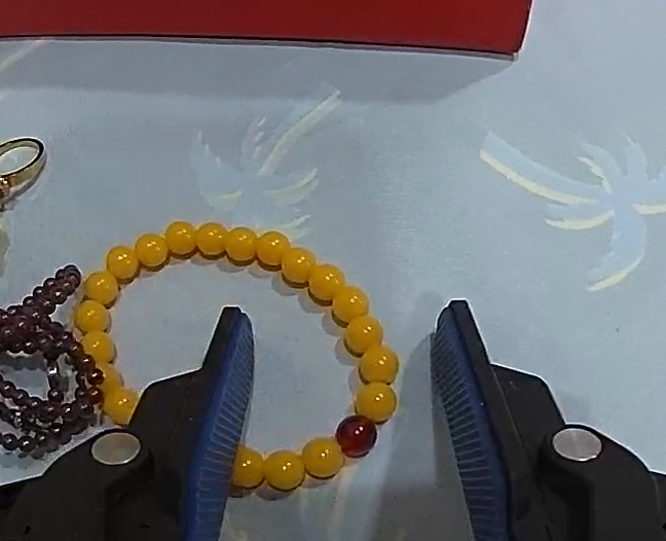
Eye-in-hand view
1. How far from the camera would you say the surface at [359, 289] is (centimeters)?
13.2 centimeters
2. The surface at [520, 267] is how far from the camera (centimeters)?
13.6 centimeters
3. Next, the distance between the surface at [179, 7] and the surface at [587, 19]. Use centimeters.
12.4 centimeters
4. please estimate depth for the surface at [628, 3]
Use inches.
7.0 inches
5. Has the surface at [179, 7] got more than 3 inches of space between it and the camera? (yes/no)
yes
